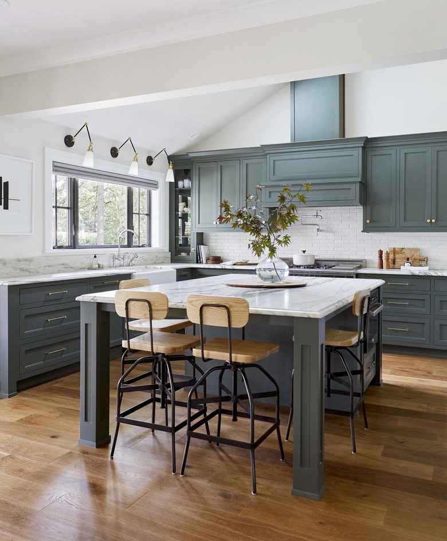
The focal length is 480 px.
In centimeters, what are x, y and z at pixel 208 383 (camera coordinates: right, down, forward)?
(-12, 92, 390)

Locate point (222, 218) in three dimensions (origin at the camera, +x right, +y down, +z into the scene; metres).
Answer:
(-0.01, -0.37, 3.42)

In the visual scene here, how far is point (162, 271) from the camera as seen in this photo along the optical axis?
5.94m

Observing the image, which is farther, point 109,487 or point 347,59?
point 347,59

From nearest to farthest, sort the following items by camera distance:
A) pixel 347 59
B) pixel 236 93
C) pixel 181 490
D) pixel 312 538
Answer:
pixel 312 538 < pixel 181 490 < pixel 347 59 < pixel 236 93

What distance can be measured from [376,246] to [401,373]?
2009mm

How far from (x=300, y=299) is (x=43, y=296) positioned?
2506mm

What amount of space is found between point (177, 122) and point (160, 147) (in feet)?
1.94

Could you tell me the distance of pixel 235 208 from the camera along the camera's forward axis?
6762 mm

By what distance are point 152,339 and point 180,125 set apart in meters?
4.34

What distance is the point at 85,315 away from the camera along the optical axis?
3.01m

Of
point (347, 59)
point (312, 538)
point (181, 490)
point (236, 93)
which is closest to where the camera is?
point (312, 538)

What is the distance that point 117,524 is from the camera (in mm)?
2172

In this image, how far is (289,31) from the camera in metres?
3.44

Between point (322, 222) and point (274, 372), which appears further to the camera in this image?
point (322, 222)

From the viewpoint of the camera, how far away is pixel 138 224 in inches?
265

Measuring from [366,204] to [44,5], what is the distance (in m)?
4.10

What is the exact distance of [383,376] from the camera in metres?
4.62

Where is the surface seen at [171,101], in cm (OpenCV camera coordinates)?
(-62, -202, 573)

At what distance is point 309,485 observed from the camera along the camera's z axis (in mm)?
2422

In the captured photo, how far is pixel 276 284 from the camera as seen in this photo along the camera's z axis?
3.55 m

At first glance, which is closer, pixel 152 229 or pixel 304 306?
pixel 304 306

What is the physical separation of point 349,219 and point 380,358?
8.12 ft
